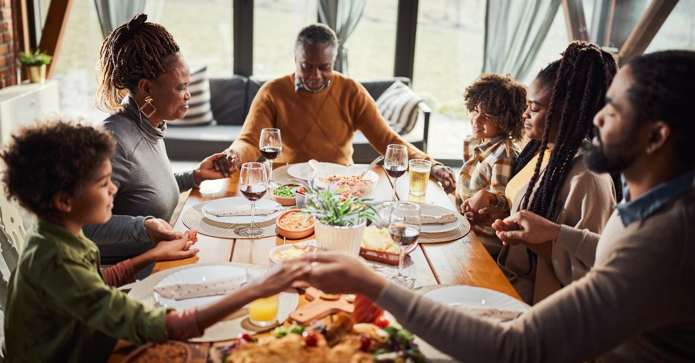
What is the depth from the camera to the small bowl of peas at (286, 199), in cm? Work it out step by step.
Opposite edges: (271, 199), (299, 185)
Physical span across the line of sight ≈ 11.1 cm
Span in the image = √((299 - 271)² + (199 - 185)²) = 31 px
Focal length ≈ 560 px
Depth = focal length × physical span / span in the image = 560 × 11.1 / 31 = 200.5 cm
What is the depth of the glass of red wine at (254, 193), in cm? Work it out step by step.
Opposite edges: (253, 162), (253, 237)
Physical span across the line of sight ≈ 22.4 cm
Span in the image = 237 - 162 = 75 px
Depth = focal length × physical span / span in the image = 560 × 22.4 / 75 = 167.3 cm
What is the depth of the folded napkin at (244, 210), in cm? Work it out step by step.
Opposite edges: (205, 211), (281, 209)
Physical span across the line of sight ≈ 25.3 cm
Span in the image = √((281 - 205)² + (211 - 209)²) = 76 px
Depth = focal length × physical span / span in the image = 560 × 25.3 / 76 = 186.4 cm
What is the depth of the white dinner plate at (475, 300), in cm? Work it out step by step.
Opposite edges: (422, 295), (526, 304)
Physical span across the line of sight ≈ 24.2 cm
Span in the image = √((526 - 422)² + (304 - 295)²) = 104 px
Depth = focal length × physical span / span in the image = 560 × 24.2 / 104 = 130.3 cm
